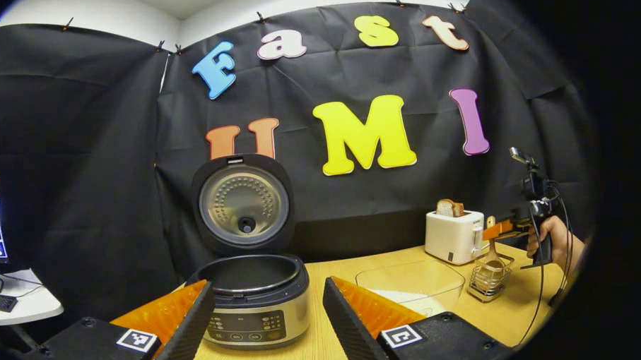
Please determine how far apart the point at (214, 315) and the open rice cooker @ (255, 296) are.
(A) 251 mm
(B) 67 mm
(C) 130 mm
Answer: B
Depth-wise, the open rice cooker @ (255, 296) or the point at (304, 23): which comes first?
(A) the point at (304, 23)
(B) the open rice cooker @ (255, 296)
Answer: B
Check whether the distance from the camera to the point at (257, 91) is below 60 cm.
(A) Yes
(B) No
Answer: B
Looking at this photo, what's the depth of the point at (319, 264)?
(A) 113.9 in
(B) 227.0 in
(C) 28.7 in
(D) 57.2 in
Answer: C
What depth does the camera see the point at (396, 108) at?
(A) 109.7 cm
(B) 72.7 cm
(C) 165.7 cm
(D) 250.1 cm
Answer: B
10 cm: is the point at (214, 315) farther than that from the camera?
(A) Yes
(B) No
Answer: A
